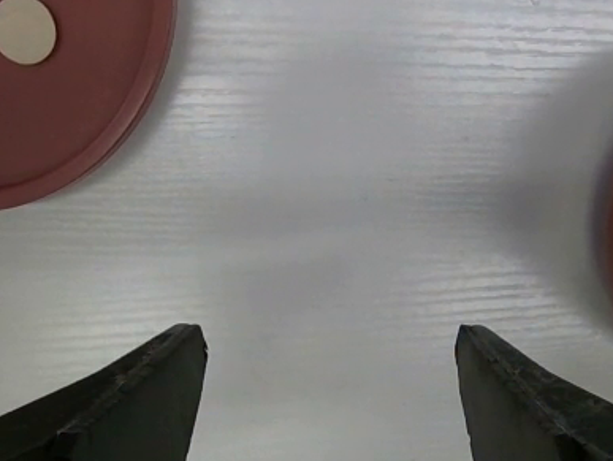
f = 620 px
Measured from the camera, the closer of the spot at column 26, row 449 and the spot at column 540, row 78 is the spot at column 26, row 449.
The spot at column 341, row 205 is at a depth of 232 mm.
The estimated depth of the spot at column 285, row 70 from the camera is 222 mm.
